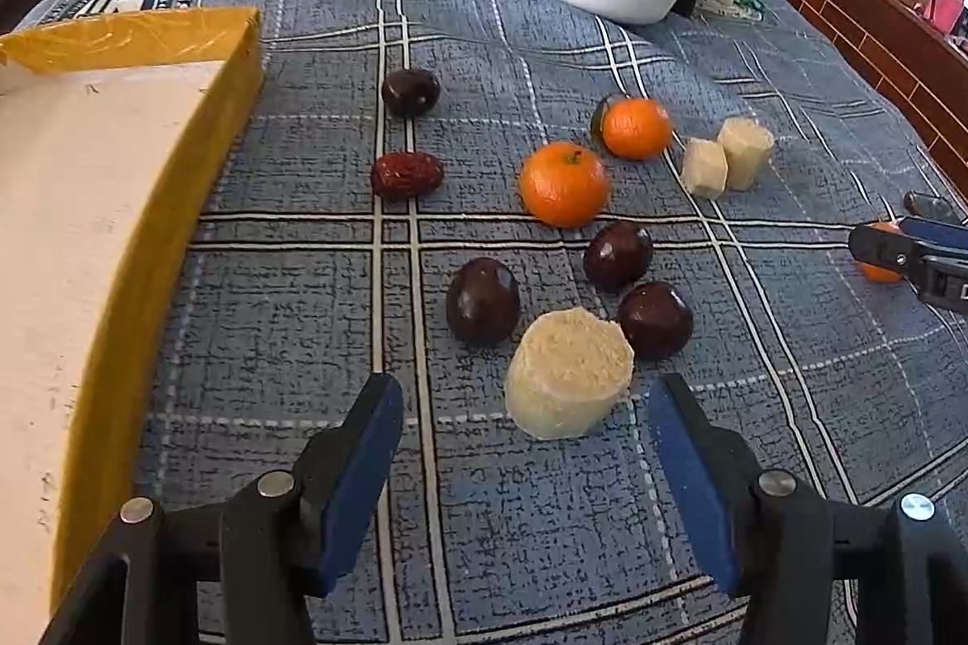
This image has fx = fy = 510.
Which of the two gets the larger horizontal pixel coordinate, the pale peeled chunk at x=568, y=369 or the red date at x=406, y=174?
the pale peeled chunk

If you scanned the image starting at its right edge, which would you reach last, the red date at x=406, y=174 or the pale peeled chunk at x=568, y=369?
the red date

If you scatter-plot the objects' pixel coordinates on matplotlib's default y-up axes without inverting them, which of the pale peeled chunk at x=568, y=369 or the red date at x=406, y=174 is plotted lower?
the red date

